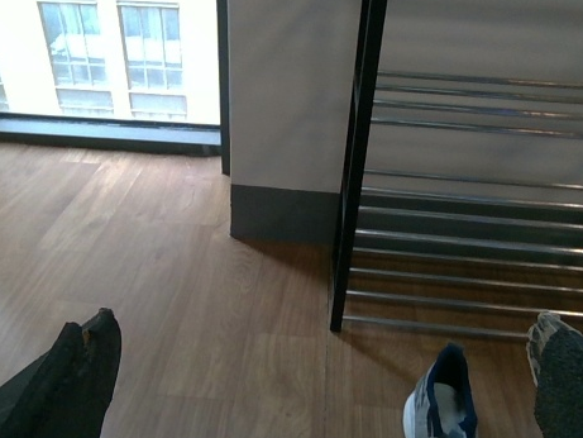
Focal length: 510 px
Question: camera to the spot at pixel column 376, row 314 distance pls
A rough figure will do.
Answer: ~32 inches

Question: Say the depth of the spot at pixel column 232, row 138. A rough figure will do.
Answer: ~33 inches

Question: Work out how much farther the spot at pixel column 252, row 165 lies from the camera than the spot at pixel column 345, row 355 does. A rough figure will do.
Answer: ~5 inches

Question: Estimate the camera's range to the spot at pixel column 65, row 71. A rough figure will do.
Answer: ~55 inches

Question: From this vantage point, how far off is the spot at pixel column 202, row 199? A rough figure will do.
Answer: ~43 inches

